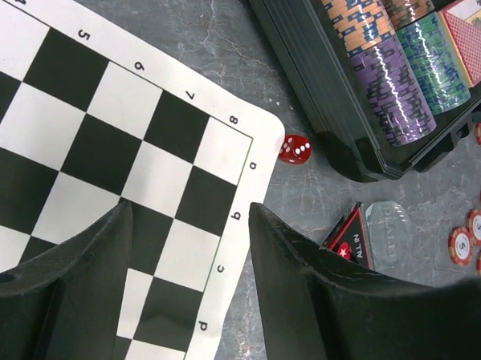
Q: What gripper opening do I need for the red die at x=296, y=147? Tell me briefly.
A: About 2cm.
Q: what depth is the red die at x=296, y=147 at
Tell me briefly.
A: Approximately 25cm.
